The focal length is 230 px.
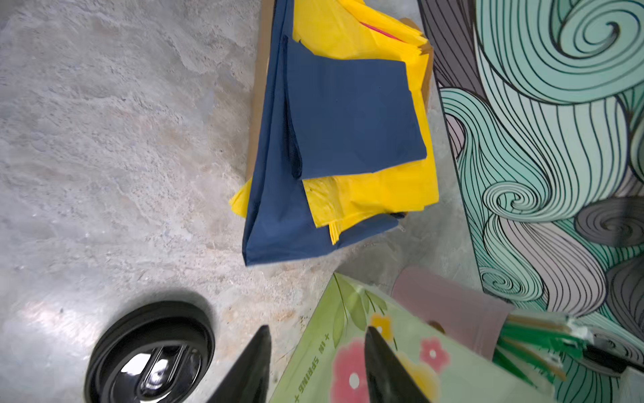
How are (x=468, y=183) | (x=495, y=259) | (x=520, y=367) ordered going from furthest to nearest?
(x=495, y=259), (x=468, y=183), (x=520, y=367)

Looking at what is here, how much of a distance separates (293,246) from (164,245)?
11.5 cm

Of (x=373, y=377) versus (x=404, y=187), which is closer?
(x=373, y=377)

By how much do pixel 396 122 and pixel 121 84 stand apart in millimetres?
257

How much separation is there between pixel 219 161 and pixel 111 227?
0.094m

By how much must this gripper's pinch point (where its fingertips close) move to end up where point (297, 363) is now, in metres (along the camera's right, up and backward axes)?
(-0.024, -0.134, -0.191)

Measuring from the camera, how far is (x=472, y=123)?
45.1 cm

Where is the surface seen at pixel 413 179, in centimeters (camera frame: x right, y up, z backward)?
(12.6, 3.4, -29.7)

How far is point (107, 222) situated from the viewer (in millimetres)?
173

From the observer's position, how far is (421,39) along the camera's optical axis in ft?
0.897

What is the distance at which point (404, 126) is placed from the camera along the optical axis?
0.889ft

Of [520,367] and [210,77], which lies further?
[520,367]

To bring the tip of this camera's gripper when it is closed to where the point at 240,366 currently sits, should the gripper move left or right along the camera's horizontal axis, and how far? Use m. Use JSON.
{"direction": "left", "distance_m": 0.023}

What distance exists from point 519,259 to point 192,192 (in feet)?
2.573

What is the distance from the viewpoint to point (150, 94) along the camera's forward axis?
0.579 ft

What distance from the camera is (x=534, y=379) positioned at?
0.836 feet

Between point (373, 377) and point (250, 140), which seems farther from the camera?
point (250, 140)

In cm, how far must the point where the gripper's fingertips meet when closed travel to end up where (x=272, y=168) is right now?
10.0

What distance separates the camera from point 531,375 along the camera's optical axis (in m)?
0.258

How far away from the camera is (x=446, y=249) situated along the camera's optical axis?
52.4cm

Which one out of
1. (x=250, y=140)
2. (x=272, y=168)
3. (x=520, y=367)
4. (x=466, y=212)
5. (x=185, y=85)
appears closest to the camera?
(x=272, y=168)

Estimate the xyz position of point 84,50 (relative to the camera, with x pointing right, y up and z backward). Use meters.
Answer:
(-0.159, 0.100, -0.153)

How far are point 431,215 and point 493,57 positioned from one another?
266 mm

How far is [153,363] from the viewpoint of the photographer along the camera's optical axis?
17.6cm

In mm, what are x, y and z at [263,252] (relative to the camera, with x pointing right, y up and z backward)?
(-41, -32, -170)

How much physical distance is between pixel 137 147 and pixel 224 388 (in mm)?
186

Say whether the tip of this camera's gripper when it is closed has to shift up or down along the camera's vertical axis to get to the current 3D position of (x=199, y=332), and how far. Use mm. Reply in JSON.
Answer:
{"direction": "down", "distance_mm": 51}
